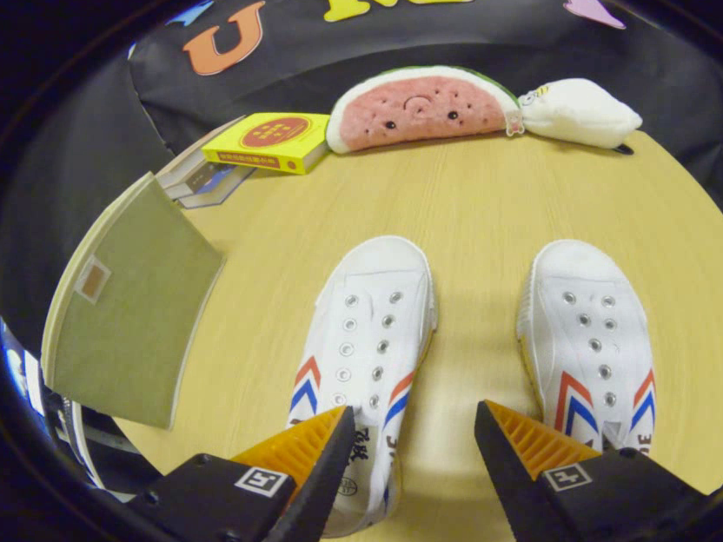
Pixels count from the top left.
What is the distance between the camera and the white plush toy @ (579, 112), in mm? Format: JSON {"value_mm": 229}
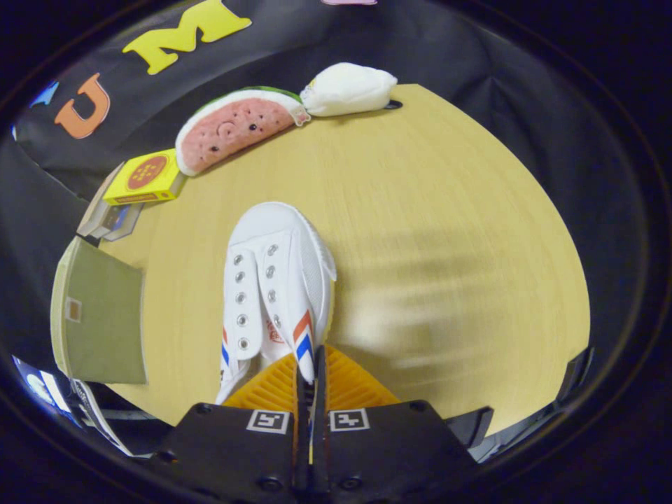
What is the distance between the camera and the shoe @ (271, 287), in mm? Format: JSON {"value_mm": 138}
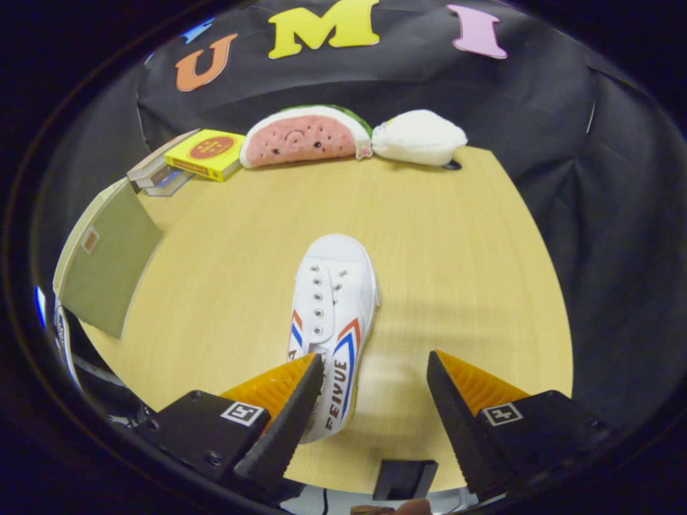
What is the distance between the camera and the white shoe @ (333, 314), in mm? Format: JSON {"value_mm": 188}
